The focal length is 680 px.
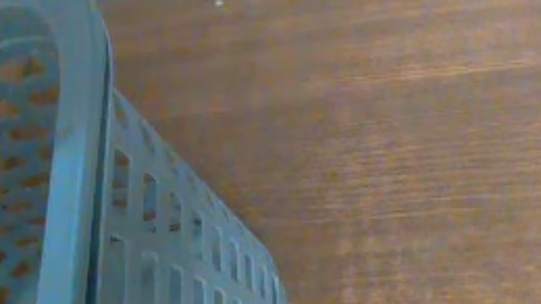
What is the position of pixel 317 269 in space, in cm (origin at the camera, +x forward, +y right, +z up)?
(48.8, 3.5, -8.6)

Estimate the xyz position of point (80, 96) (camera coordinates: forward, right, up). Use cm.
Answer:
(24.3, -6.4, 1.8)

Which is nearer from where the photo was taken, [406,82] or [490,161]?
[490,161]

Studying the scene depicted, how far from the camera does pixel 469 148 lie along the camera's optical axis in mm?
475

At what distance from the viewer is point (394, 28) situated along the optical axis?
544 millimetres

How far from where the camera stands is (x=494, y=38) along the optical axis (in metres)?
0.50

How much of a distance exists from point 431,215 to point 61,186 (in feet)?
0.98

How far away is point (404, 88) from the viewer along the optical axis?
518 millimetres

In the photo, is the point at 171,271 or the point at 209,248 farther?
the point at 209,248

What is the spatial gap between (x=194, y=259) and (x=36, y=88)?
113mm

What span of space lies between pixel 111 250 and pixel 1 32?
0.11m

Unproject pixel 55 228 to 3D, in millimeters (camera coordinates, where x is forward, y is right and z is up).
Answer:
(222, -68, -25)

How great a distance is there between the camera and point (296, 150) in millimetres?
537

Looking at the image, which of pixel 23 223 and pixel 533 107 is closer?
pixel 533 107

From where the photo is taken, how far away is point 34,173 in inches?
18.19

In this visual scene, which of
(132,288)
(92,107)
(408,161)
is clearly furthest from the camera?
(408,161)

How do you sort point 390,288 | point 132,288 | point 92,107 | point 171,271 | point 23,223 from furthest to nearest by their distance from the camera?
point 23,223 → point 390,288 → point 171,271 → point 132,288 → point 92,107

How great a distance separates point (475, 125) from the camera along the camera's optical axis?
1.573 feet

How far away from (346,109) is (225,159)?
10.8cm

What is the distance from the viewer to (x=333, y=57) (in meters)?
0.56

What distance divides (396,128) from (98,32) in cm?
29.7

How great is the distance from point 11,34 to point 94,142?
0.09 meters

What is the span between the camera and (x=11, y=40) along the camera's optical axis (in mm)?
302
